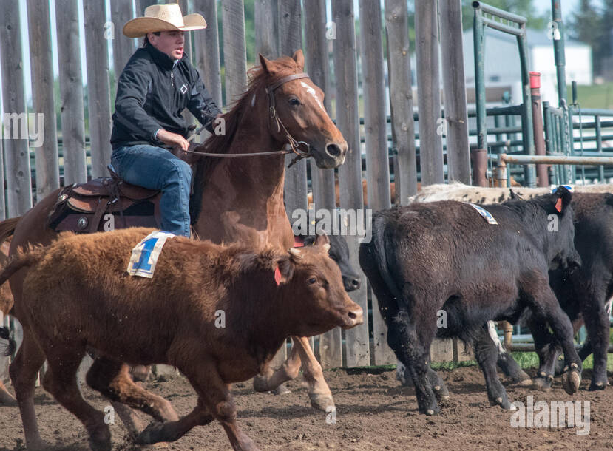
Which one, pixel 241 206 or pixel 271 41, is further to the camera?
pixel 271 41

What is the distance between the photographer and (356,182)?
9009 millimetres

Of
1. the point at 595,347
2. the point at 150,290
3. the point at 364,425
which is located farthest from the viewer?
the point at 595,347

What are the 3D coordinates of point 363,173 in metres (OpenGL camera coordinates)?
(0.59, 0.54, -10.18)

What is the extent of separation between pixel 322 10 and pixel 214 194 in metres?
2.94

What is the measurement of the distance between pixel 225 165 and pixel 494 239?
2.00 m

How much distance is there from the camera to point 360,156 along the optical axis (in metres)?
9.03

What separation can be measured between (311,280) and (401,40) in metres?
4.35

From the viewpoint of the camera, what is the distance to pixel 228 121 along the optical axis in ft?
22.4

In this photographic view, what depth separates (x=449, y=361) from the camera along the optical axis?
913 cm

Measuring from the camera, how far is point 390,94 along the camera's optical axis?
911cm

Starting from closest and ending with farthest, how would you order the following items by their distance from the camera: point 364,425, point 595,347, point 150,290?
point 150,290 < point 364,425 < point 595,347

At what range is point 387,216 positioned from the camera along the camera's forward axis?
23.2 feet

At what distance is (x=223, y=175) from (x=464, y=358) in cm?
357

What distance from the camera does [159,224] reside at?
657cm

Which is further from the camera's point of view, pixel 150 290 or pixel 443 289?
pixel 443 289

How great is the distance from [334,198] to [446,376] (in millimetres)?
1905

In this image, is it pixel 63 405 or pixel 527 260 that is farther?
pixel 527 260

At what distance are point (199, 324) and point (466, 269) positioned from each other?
7.76 ft

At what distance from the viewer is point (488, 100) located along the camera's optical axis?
45920 millimetres

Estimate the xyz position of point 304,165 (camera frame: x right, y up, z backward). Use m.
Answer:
(-0.02, 0.55, -9.07)

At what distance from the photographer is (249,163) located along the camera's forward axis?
662 centimetres

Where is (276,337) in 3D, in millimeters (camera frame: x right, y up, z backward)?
(-165, -609, -5325)
